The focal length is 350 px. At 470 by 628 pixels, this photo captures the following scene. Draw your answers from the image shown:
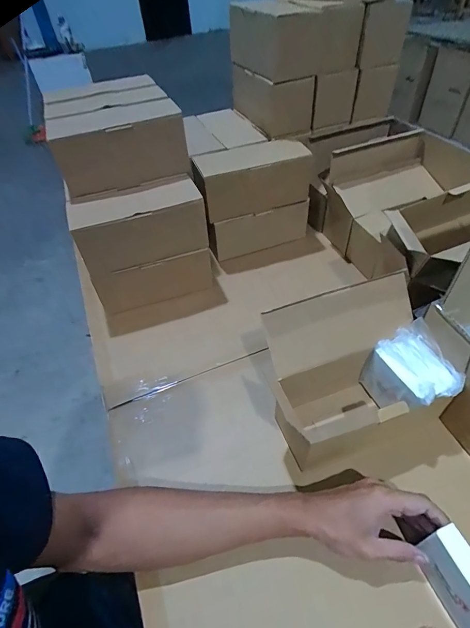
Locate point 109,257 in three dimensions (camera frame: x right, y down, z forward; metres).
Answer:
(-0.210, -0.094, 0.582)

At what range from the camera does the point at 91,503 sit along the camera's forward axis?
37.2cm

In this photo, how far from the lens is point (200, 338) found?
0.611 m

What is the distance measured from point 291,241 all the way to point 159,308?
34.2 cm

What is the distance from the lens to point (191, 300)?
70.9 centimetres

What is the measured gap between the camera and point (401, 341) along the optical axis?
18.75 inches

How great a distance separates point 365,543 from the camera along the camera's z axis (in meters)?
0.362

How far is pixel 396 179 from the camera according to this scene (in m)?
0.727

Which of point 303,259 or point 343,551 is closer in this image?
point 343,551

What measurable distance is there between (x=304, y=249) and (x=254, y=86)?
0.393 metres

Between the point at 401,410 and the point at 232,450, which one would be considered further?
the point at 232,450

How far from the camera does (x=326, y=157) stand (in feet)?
2.348

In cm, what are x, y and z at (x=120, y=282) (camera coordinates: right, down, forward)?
(-20.6, -5.7, 62.5)

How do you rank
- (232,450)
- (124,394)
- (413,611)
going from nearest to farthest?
(413,611) → (232,450) → (124,394)

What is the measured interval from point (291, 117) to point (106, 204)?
0.707 metres

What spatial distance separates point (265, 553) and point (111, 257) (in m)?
0.476

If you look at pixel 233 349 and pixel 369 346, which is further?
pixel 233 349

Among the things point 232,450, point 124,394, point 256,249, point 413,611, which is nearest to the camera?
point 413,611

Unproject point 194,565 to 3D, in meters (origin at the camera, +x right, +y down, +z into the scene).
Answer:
(-0.045, 0.280, 0.389)

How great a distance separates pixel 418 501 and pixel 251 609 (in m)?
0.212

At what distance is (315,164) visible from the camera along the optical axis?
706 millimetres

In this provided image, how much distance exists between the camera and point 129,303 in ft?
2.183

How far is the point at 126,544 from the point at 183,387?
9.25 inches
